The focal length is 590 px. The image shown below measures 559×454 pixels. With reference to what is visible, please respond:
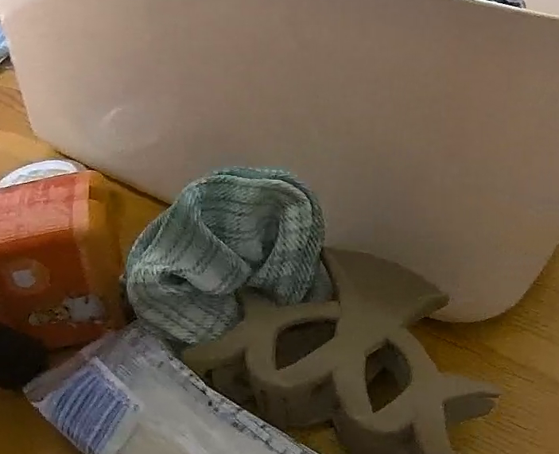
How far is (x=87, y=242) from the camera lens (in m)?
0.17

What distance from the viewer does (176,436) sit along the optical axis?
14.2 centimetres

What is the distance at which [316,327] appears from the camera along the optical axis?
0.17 metres

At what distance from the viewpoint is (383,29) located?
5.60 inches

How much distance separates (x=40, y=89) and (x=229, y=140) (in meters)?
0.13

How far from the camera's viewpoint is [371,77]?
0.499 feet

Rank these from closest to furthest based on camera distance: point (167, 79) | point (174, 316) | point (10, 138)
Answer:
1. point (174, 316)
2. point (167, 79)
3. point (10, 138)

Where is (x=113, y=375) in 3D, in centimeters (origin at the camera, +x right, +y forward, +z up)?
(-4.7, 15.8, -4.0)

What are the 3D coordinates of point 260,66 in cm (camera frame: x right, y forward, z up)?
(-0.6, 17.1, 4.8)

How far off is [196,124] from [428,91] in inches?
3.52

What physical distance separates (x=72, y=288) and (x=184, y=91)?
76mm

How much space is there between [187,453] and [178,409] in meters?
0.01

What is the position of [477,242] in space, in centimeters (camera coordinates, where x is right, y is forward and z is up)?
(5.8, 16.9, -0.3)

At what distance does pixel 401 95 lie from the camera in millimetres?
151

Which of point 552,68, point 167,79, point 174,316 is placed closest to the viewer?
point 552,68

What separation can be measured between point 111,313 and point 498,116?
0.413ft

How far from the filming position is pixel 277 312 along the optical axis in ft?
0.55

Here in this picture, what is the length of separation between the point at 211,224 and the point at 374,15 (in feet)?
0.23

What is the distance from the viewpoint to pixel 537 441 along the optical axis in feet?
0.53

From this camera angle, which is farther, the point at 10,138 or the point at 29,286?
the point at 10,138

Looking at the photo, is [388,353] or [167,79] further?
[167,79]

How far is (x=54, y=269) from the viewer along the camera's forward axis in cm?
16.8

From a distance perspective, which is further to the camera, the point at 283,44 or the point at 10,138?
the point at 10,138
